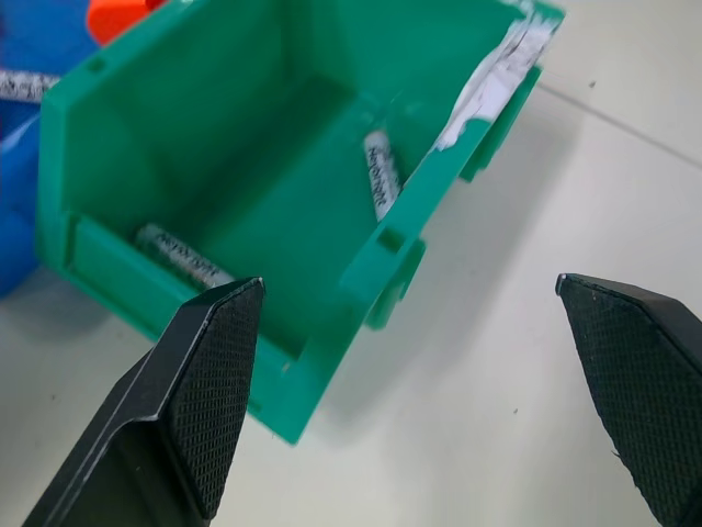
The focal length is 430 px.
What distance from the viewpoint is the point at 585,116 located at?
0.902ft

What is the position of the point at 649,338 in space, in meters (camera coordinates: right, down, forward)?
(0.050, 0.012, 0.070)

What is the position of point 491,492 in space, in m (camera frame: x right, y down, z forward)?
(0.058, 0.091, 0.170)

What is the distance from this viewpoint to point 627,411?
75 mm

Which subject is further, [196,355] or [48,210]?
[48,210]

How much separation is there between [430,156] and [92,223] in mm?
118

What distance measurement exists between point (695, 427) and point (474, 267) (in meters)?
0.156

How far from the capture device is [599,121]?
0.903ft

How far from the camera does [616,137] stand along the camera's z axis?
0.270 meters

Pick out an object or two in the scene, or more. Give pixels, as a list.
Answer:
- small green plastic bin (110,144)

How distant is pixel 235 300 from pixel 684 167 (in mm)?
300

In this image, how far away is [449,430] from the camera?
180 millimetres

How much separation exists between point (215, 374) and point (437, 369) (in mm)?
138

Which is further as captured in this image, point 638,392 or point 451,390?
point 451,390

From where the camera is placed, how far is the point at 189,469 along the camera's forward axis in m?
0.061

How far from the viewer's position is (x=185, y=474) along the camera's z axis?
0.061 meters

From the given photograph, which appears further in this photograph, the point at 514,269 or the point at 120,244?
the point at 514,269

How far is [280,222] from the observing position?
22.1 centimetres
